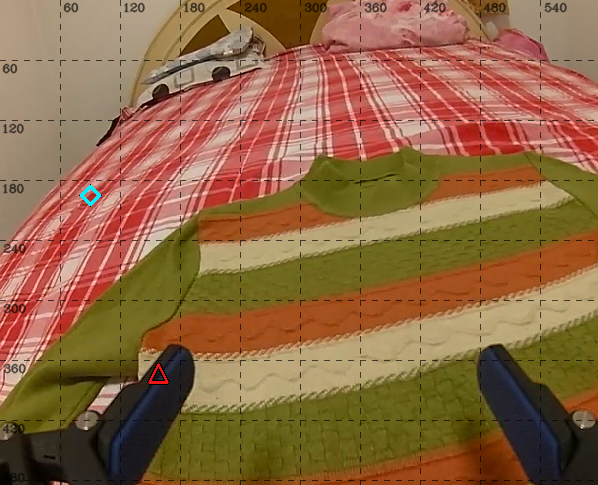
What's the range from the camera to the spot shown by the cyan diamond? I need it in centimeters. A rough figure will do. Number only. 60
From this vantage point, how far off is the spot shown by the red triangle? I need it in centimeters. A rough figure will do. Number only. 9
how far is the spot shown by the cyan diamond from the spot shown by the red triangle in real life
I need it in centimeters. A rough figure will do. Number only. 65
